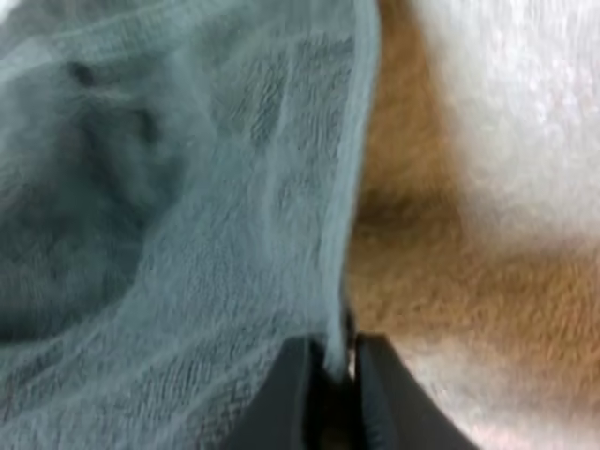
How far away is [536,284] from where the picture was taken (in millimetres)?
211

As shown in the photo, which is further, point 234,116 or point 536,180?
point 234,116

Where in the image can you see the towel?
(187, 216)

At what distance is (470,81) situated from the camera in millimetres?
220

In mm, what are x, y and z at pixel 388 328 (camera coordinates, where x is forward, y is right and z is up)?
(230, 33, -38)

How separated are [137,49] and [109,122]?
1.52 inches

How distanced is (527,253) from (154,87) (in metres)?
0.187

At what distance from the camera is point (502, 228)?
215 millimetres

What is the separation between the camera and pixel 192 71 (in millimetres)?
269

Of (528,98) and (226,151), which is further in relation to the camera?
(226,151)

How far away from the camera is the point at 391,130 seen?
0.231 m

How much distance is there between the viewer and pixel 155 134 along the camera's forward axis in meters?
0.277

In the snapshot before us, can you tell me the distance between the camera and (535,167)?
21.1 centimetres

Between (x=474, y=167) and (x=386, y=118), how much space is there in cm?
4.0

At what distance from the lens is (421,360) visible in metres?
0.226

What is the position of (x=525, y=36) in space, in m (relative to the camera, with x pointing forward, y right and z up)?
(0.212, 0.081, 0.073)

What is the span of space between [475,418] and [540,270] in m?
0.061
